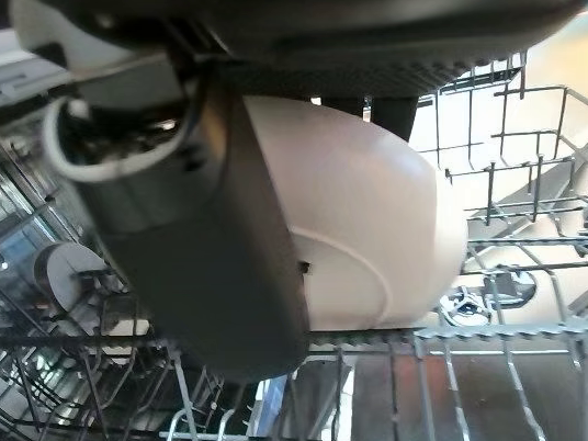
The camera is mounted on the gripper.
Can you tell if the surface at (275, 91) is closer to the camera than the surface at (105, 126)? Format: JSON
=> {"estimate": false}
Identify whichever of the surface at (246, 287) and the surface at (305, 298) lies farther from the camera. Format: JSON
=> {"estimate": "surface at (305, 298)"}
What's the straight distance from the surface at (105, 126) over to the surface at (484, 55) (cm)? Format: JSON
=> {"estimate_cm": 6.6}
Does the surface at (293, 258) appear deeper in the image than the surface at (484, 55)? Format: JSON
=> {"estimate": true}
